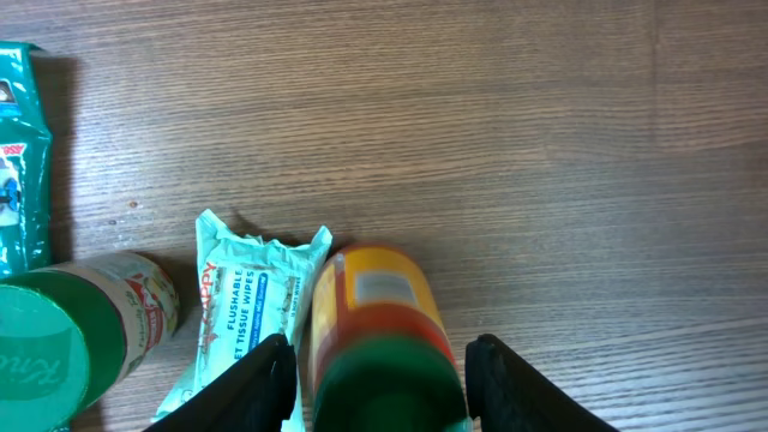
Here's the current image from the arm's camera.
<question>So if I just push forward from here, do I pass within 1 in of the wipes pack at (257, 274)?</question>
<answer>No</answer>
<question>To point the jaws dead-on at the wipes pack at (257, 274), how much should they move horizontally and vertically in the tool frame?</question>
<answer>2.6 in left, 1.7 in down</answer>
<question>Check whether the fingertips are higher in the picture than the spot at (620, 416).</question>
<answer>Yes</answer>
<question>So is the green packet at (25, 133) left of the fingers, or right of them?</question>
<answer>Left</answer>
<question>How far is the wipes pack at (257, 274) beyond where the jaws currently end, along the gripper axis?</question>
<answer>3.9 in</answer>
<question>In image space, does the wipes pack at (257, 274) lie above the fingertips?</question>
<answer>Yes</answer>
